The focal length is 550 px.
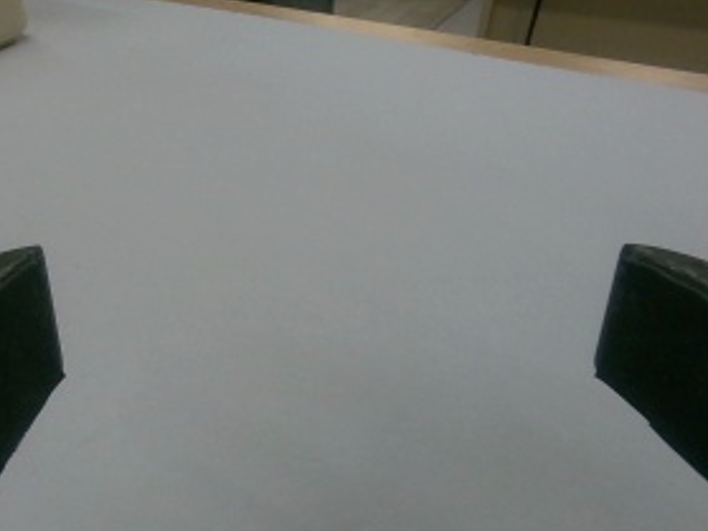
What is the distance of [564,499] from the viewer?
0.484 feet

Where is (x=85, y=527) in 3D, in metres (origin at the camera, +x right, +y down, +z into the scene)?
(-0.068, 0.066, 0.129)

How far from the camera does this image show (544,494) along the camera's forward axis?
0.148 m

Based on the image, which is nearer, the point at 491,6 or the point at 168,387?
the point at 168,387

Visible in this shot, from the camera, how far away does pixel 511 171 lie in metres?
0.277

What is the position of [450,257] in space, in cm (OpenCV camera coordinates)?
(3.7, -0.3, 22.3)

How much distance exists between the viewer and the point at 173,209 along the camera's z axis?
0.236m

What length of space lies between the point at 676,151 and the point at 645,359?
0.836ft

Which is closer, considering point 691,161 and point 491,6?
point 691,161

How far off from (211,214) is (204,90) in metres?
0.136

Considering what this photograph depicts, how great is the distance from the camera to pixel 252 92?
1.105 ft

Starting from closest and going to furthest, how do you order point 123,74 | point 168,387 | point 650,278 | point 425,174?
point 650,278, point 168,387, point 425,174, point 123,74

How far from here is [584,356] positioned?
0.187 meters

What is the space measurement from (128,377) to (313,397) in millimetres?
59

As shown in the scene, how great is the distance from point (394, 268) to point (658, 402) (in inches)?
5.24

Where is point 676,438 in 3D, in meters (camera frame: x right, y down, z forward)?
(0.046, 0.025, 0.084)

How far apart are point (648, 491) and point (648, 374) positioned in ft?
0.270

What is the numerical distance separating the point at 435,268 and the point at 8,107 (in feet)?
0.879

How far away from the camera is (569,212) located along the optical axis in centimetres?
25.2

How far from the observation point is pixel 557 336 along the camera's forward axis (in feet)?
0.634

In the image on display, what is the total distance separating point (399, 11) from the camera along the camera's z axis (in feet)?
9.390

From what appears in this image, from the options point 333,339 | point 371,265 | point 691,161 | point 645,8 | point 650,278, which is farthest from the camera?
point 645,8

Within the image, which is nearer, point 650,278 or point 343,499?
point 650,278
